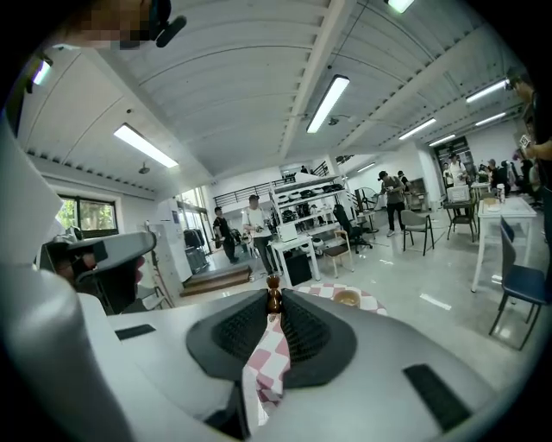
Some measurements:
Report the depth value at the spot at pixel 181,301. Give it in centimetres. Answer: about 212 centimetres
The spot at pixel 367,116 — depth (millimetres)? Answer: about 2174 millimetres
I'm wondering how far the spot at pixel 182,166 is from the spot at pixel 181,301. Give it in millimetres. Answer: about 2913 millimetres
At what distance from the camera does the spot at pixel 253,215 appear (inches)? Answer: about 98 inches
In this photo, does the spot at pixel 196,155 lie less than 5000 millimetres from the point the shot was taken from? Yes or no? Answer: yes
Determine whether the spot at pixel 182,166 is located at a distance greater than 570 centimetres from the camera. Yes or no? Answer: no
